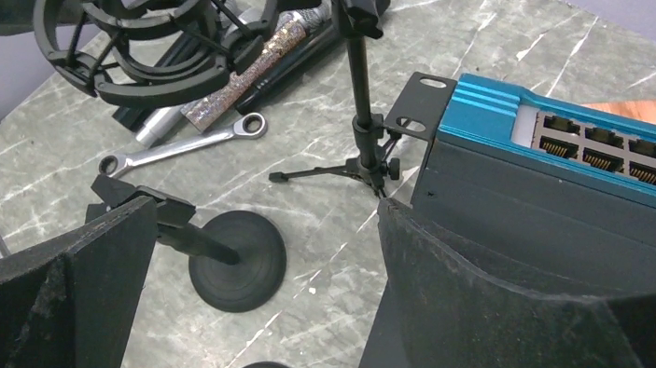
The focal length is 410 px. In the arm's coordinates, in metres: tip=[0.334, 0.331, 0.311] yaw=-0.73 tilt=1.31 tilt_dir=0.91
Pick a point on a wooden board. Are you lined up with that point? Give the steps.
Wooden board: pixel (645, 110)
Going straight down, the gripper lands at: (346, 291)
Offset right in the picture: about 0.304 m
Offset up in the picture: about 0.161 m
Picture right, in the arm's axes = (cos(yaw), sin(yaw)) = (cos(-0.73), sin(-0.73)) = (0.745, -0.667)
Picture up, in the arm's axes = (-sin(yaw), cos(yaw)) = (0.667, 0.745)
Move = offset right * picture right + offset up * picture up = 0.304 * (0.745, -0.667) + 0.161 * (0.667, 0.745) = (0.334, -0.083) m
Goal = tip + move = (0.334, 0.331) + (0.334, -0.083) = (0.668, 0.248) m
Distance to move = sqrt(0.334^2 + (-0.083)^2) = 0.344 m
Lined up (within 0.02 m)? 0.344 >= 0.02, so no
